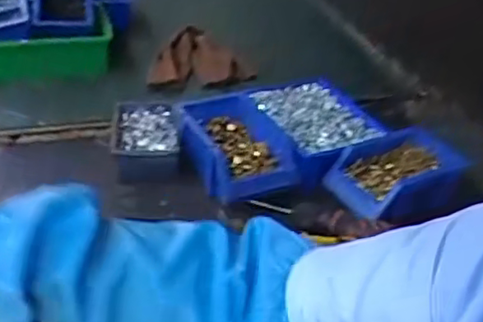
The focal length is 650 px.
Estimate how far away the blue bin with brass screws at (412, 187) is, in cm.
84.3
